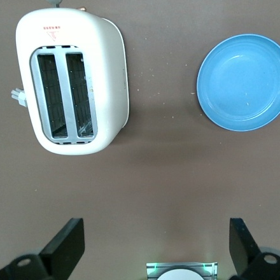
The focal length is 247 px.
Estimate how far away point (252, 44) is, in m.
0.494
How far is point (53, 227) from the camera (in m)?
0.636
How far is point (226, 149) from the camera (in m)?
0.574
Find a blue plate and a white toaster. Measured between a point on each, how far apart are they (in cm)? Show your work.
Blue plate: at (245, 82), depth ≈ 52.3 cm
White toaster: at (73, 82), depth ≈ 37.9 cm
Difference across the image ≈ 30.9 cm
Depth difference = 52.3 - 37.9 = 14.4 cm
Straight-line distance = sqrt(difference across the image^2 + depth difference^2) = sqrt(30.9^2 + 14.4^2) = 34.1 cm
